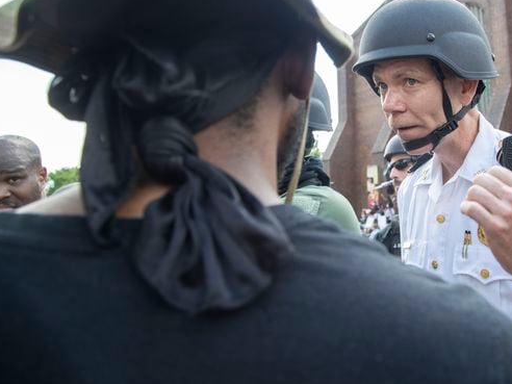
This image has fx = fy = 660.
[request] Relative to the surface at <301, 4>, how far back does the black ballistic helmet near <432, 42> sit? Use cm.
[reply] Roughly 73.1 cm
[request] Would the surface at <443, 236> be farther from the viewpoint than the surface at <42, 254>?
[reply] Yes
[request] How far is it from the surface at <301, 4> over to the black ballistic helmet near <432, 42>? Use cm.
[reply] Roughly 77.6 cm
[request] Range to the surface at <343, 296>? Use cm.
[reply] Roughly 62.7 cm
